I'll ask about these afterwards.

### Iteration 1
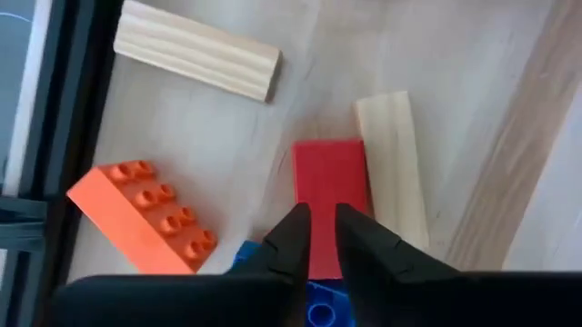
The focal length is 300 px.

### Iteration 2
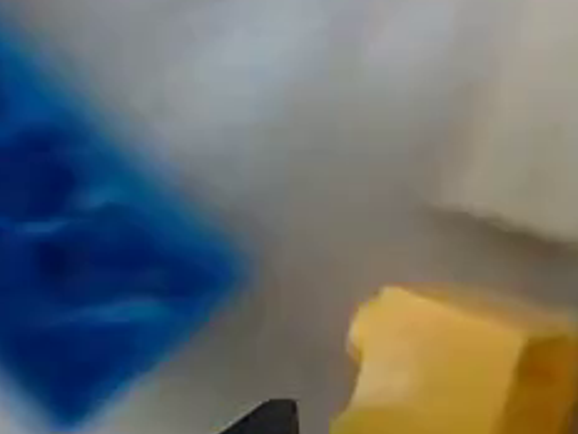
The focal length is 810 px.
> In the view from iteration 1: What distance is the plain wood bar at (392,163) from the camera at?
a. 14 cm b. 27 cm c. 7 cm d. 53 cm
a
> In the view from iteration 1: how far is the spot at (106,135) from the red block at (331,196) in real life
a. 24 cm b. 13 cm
b
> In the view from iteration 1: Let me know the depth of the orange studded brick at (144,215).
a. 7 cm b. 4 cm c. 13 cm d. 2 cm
c
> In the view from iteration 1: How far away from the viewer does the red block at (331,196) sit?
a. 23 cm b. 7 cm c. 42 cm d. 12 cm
d
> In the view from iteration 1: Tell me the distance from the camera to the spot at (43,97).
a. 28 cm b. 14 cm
b
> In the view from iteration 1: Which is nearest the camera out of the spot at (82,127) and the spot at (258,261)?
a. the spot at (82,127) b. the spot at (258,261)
b
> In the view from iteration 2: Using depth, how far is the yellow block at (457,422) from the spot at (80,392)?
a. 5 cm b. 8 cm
a
